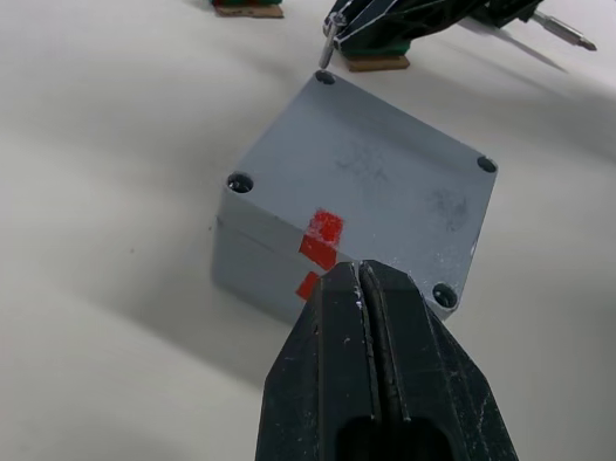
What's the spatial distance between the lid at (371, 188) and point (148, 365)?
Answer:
about 3.5 inches
